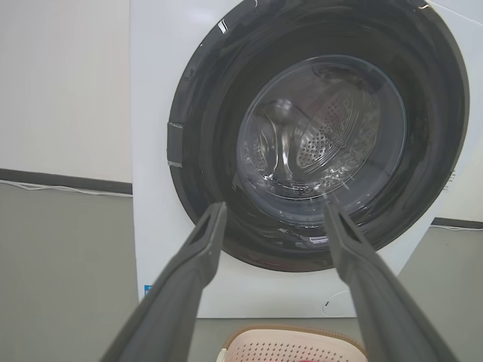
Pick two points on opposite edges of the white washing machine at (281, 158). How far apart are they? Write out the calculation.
Physical size ≈ 59.9 cm
Edges: (133, 158), (468, 158)
Size in the image = 468 − 133 = 335 px
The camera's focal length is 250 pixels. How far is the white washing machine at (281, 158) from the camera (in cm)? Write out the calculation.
Distance from the camera = focal length × physical size ÷ size in the image = 250 × 59.9 ÷ 335 = 44.7 cm
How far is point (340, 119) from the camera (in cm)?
44.8
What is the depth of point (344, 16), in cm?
32.7
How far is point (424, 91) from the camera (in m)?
0.401
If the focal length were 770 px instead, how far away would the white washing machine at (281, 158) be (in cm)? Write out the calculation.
Distance from the camera = focal length × physical size ÷ size in the image = 770 × 59.9 ÷ 335 = 137.7 cm
